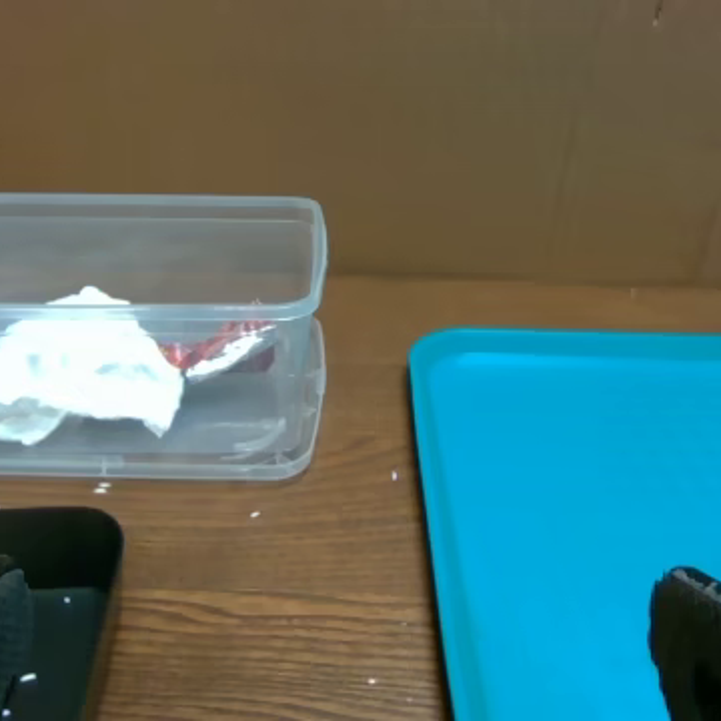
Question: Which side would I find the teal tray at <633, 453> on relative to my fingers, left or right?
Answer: right

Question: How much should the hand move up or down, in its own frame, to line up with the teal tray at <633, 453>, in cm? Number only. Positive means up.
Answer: -14.8

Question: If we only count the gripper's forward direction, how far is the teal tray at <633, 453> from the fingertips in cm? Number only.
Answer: 25.5

